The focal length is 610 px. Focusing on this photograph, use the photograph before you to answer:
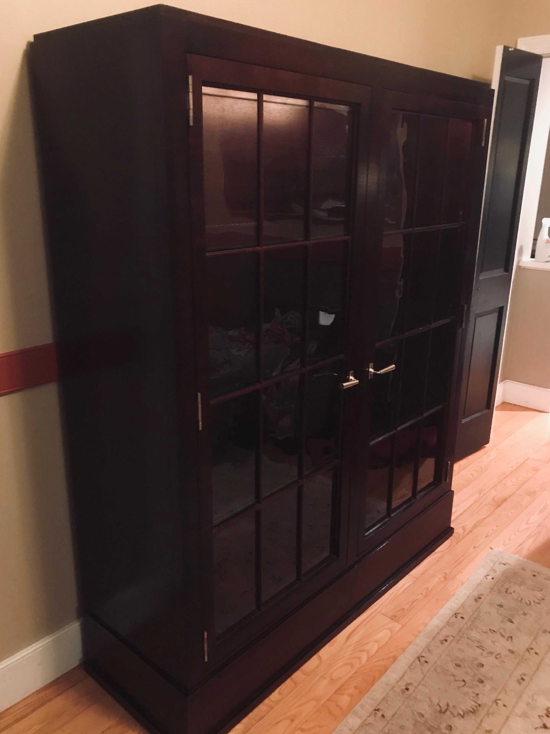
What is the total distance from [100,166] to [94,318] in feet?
1.17

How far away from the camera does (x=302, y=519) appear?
1.77m

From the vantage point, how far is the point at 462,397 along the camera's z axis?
317 cm

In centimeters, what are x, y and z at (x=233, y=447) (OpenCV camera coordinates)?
(-10, 20, 150)

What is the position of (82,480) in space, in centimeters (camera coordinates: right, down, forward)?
(-53, 31, 168)

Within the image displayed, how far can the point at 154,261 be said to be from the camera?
1.26 metres

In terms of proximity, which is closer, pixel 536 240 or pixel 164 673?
pixel 164 673

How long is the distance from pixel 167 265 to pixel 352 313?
0.69m

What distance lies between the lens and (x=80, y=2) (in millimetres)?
1462

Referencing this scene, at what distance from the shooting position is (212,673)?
1.59 metres

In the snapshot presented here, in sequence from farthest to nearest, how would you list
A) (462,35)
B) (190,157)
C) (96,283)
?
1. (462,35)
2. (96,283)
3. (190,157)

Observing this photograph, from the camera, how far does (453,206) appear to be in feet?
6.89

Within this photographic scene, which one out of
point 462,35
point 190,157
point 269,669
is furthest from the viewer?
point 462,35

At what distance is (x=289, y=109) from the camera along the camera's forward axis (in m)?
1.41

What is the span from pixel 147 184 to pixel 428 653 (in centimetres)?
165

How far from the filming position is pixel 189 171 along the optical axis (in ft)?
3.95

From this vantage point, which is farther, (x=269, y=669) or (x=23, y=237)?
(x=269, y=669)

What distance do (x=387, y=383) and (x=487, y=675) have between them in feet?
3.11

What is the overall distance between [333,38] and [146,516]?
1.78 meters

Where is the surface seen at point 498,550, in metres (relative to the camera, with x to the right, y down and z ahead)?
(0.91, 0.75, 2.49)

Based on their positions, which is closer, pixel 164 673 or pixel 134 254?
pixel 134 254

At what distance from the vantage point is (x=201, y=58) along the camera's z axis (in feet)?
3.84

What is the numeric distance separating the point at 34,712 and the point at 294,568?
832 millimetres
